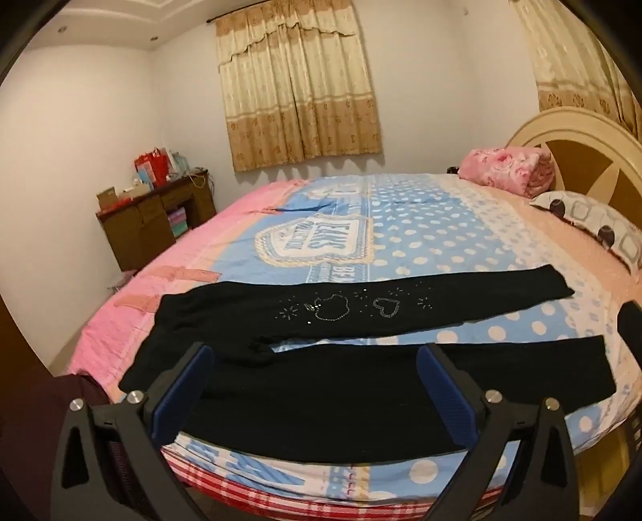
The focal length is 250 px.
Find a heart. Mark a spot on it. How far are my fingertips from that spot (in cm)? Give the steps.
Where the fingertips would meet: at (313, 339), depth ≈ 13.1 cm
Heart: at (389, 306), depth ≈ 38.5 cm
Ahead = object depth - fingertip depth = 38.5 - 13.1 = 25.4 cm
Right of the fingertips ≈ 12.1 cm
Down from the fingertips ≈ 1.7 cm
Straight-line distance = sqrt(ahead^2 + right^2 + down^2) = sqrt(25.4^2 + 12.1^2 + 1.7^2) = 28.2 cm
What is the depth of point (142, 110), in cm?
183.0
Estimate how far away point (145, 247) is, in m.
1.659
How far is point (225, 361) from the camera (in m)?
0.335
